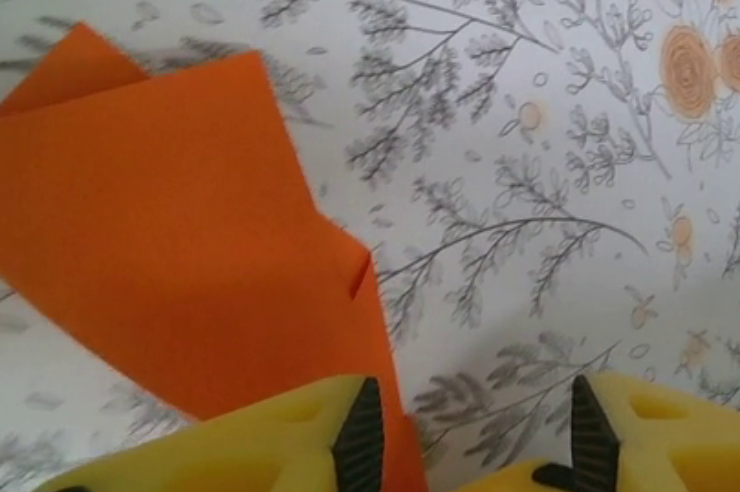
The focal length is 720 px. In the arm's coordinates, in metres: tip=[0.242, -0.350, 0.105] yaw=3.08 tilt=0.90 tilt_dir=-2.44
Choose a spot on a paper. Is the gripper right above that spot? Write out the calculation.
Paper: at (147, 235)
Going straight down, the gripper lands at: (212, 335)
Gap right in the picture ≈ -0.015 m
Gap up in the picture ≈ 0.022 m
Picture right, in the arm's axes = (cos(yaw), sin(yaw)) = (cos(3.08), sin(3.08)) = (-0.998, 0.062)
Picture up, in the arm's axes = (-sin(yaw), cos(yaw)) = (-0.062, -0.998)
Move = gap right × picture right + gap up × picture up = -0.015 × (-0.998, 0.062) + 0.022 × (-0.062, -0.998) = (0.014, -0.023) m
Target = tip + move = (0.242, -0.350) + (0.014, -0.023) = (0.256, -0.373) m
Distance to move = √(0.014² + (-0.023)²) = 0.027 m
Lined up (within 0.02 m)? 0.027 ≥ 0.02, so no
